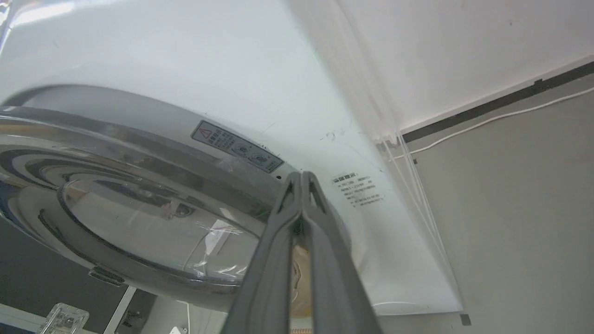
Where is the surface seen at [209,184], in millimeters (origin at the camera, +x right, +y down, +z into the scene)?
(-51, 12, 134)

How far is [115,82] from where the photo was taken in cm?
14.3

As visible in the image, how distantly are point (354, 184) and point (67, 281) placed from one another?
1.208m

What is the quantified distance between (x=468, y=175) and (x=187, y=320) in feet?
3.659

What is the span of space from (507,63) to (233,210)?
79.0cm

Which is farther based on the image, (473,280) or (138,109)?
(473,280)

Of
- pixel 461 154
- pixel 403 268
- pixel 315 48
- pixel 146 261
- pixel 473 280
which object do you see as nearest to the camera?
pixel 315 48

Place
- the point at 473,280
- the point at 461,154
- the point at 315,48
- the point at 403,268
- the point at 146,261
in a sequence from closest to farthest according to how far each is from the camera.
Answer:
1. the point at 315,48
2. the point at 403,268
3. the point at 146,261
4. the point at 473,280
5. the point at 461,154

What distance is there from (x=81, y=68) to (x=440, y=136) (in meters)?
0.833

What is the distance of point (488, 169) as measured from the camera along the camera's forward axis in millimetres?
581

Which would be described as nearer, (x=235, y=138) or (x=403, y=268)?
(x=235, y=138)

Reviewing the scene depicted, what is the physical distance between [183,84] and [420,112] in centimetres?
73.7

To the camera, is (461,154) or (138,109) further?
(461,154)

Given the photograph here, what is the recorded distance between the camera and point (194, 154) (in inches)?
5.37

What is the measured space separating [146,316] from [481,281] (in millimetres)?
1351

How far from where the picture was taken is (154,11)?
111mm

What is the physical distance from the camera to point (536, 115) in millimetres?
585

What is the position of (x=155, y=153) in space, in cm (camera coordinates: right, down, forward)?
(-7.7, -0.6, 12.4)

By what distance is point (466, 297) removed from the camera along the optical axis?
45.4 cm

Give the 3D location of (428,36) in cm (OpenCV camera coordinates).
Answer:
(33.1, -31.7, 55.4)

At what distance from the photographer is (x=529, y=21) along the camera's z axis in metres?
0.499

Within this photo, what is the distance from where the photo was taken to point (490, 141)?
621mm

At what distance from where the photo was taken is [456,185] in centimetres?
60.5
